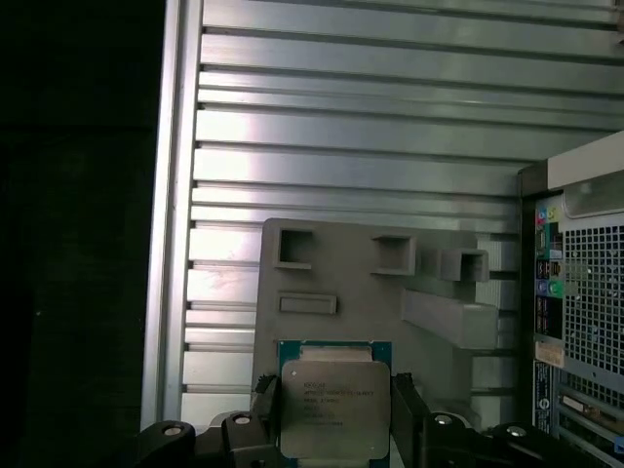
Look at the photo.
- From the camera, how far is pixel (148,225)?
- The range from the camera to pixel (148,225) is 119.3 cm.
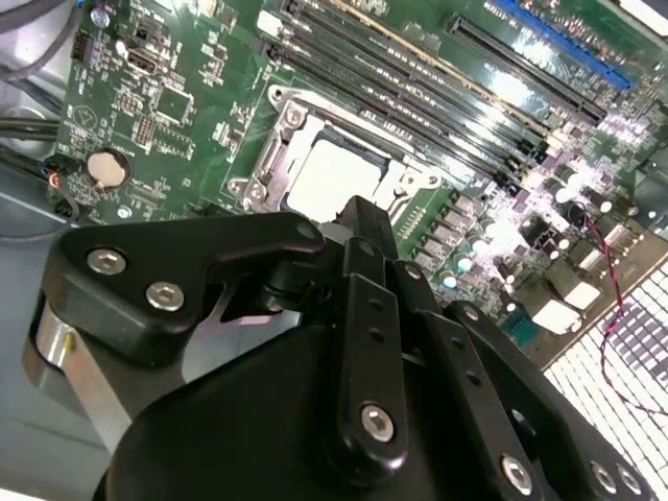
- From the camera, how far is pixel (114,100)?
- The range from the camera to pixel (114,100) is 21.2 cm.
